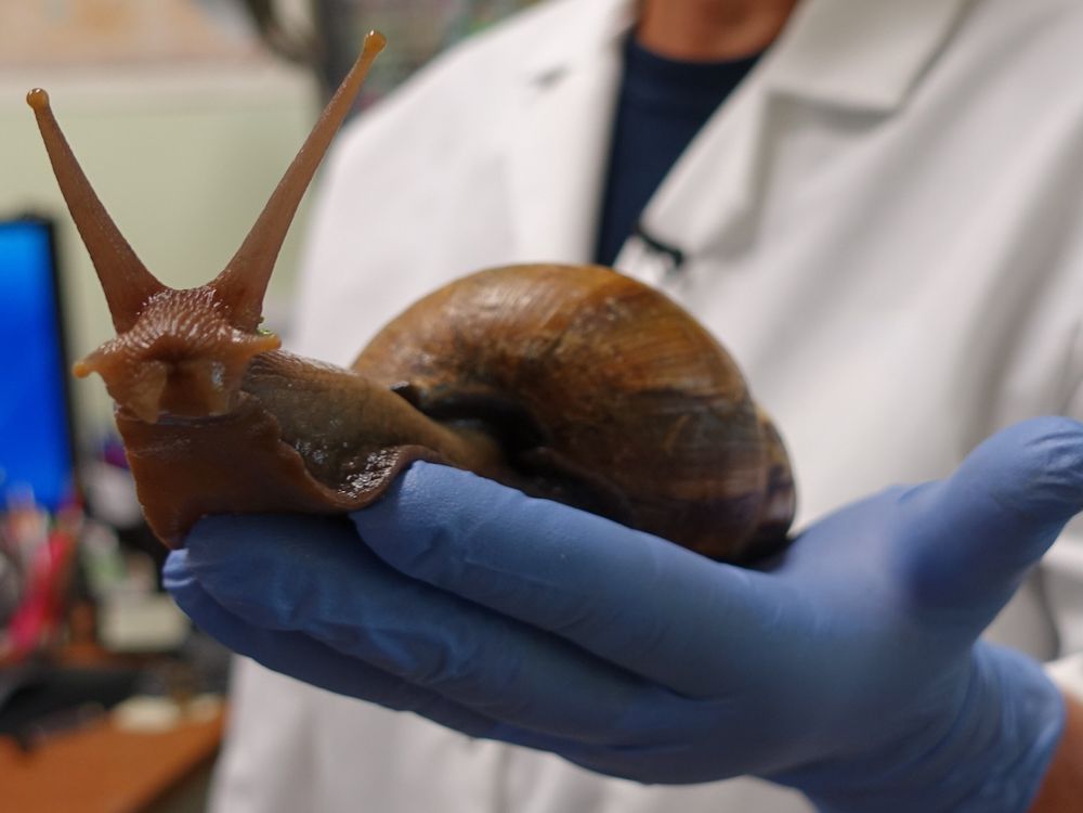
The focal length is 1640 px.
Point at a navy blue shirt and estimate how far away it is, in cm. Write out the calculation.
Position in the image: (655, 131)
Edge pixels: (595, 259), (692, 62)
Size in pixels = √((692 - 595)² + (259 - 62)²) = 220 px
True size ≈ 12.0 cm
Depth = focal length · true size / size in pixels = 1640 · 12.0 / 220 = 89.5 cm
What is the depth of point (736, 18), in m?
0.890
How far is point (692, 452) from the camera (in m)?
0.611
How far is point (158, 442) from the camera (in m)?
0.512
